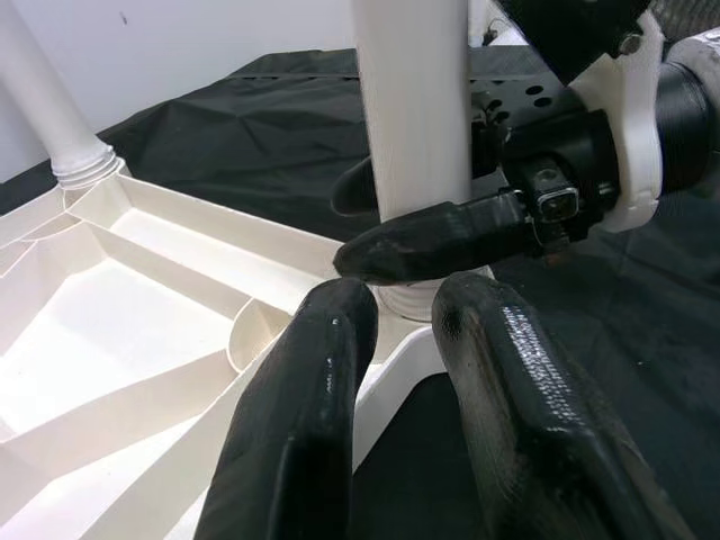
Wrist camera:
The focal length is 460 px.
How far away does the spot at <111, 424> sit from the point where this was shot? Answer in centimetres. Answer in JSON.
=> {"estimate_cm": 19.6}
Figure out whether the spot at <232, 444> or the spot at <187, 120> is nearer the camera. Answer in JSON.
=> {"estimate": "spot at <232, 444>"}
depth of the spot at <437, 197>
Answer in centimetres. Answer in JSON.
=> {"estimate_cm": 16.9}
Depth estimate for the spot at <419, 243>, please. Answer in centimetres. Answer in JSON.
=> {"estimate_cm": 16.1}
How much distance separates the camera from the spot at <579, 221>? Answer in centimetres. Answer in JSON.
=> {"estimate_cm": 16.0}
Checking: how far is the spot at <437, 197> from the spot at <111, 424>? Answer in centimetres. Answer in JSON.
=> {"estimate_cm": 16.6}
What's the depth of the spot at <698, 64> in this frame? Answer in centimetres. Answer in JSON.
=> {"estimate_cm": 14.9}
